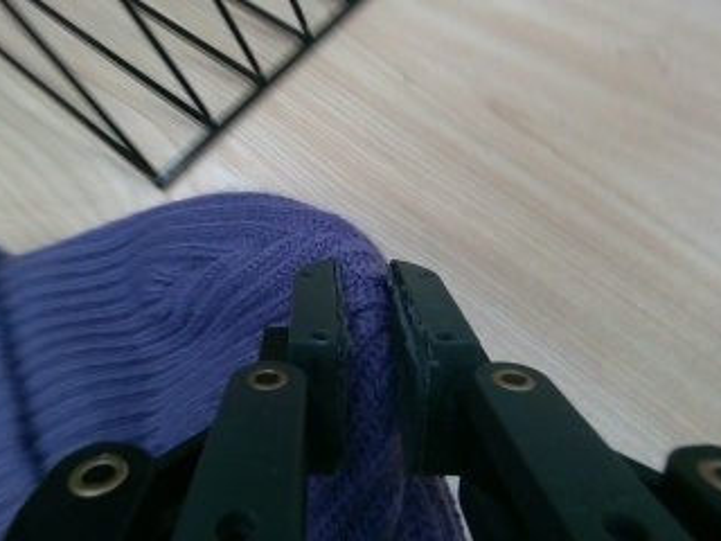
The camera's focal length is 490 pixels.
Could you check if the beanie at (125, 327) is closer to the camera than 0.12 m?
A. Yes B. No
B
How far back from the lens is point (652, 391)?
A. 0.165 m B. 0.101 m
A
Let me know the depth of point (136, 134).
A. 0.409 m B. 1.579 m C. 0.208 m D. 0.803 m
C
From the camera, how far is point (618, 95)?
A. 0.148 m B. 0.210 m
B
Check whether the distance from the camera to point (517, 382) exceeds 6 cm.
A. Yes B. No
A
